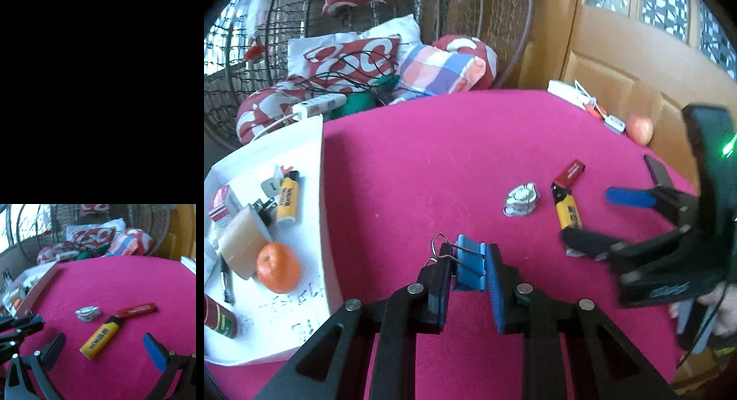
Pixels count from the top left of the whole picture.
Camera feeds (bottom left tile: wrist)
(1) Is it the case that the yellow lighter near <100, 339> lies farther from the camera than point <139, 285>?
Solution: nope
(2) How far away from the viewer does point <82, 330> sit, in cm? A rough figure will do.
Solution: It's 16 cm away.
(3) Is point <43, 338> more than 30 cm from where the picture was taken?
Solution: nope
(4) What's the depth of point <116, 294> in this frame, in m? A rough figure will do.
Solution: Roughly 0.21 m from the viewpoint.
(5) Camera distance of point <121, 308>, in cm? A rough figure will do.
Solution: Its depth is about 18 cm.
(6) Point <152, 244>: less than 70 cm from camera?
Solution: yep
